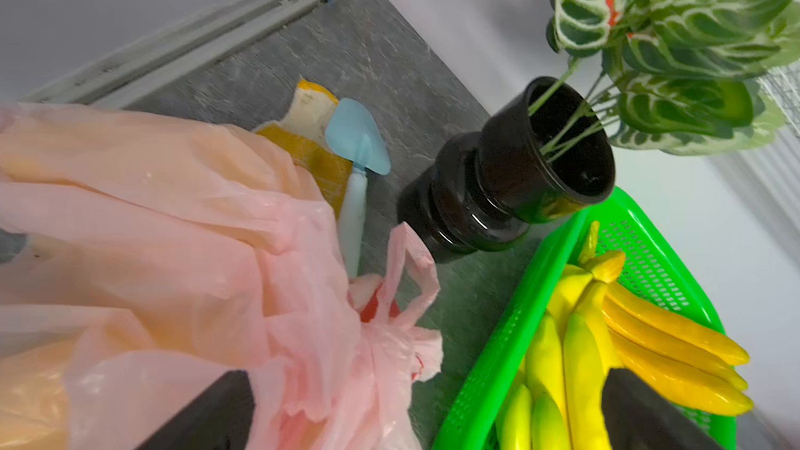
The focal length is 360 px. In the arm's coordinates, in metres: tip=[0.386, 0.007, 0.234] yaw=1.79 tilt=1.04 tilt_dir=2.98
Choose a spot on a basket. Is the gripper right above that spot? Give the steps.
Basket: at (473, 404)
Where the gripper would land: (261, 385)
Offset right in the image ≈ 0.124 m
Offset up in the image ≈ -0.012 m
Image right, in the arm's axes = (cos(yaw), sin(yaw)) = (cos(1.79), sin(1.79)) = (-0.217, 0.976)
Image up, in the arm's axes = (-sin(yaw), cos(yaw)) = (-0.976, -0.217)
Move = offset right · image right + offset up · image up = 0.124 · (-0.217, 0.976) + (-0.012) · (-0.976, -0.217) = (-0.015, 0.124) m
New position = tip + move = (0.386, 0.007) + (-0.015, 0.124) = (0.371, 0.131) m
Distance to move = √((-0.015)² + 0.124²) = 0.125 m
Lined up (within 0.02 m)? 0.125 ≥ 0.02, so no
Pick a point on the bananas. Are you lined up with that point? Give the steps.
Bananas: at (567, 372)
Where the gripper would land: (261, 385)
Offset right in the image ≈ 0.216 m
Offset up in the image ≈ 0.006 m
Image right, in the arm's axes = (cos(yaw), sin(yaw)) = (cos(1.79), sin(1.79)) = (-0.217, 0.976)
Image up, in the arm's axes = (-sin(yaw), cos(yaw)) = (-0.976, -0.217)
Move = offset right · image right + offset up · image up = 0.216 · (-0.217, 0.976) + 0.006 · (-0.976, -0.217) = (-0.053, 0.210) m
New position = tip + move = (0.386, 0.007) + (-0.053, 0.210) = (0.333, 0.217) m
Distance to move = √((-0.053)² + 0.210²) = 0.217 m
Lined up (within 0.02 m)? 0.217 ≥ 0.02, so no
